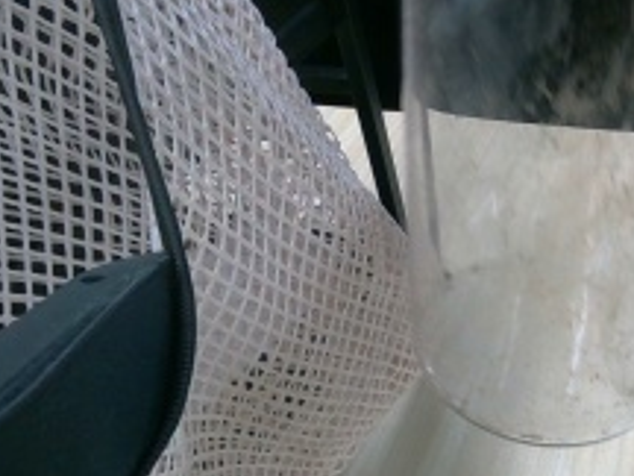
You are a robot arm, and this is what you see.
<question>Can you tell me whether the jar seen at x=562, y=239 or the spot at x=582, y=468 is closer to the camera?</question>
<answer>The jar seen at x=562, y=239</answer>
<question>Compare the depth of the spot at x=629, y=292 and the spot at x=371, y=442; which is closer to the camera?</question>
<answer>The spot at x=629, y=292</answer>
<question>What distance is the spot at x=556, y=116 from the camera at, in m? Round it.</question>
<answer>0.08 metres</answer>
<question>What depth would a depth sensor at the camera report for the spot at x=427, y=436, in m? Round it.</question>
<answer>0.33 metres</answer>
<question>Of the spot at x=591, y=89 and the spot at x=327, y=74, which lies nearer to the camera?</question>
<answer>The spot at x=591, y=89</answer>
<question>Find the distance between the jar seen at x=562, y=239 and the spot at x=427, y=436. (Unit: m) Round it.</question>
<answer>0.26 metres</answer>
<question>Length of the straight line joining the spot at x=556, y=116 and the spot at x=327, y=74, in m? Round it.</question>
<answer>0.27 metres</answer>
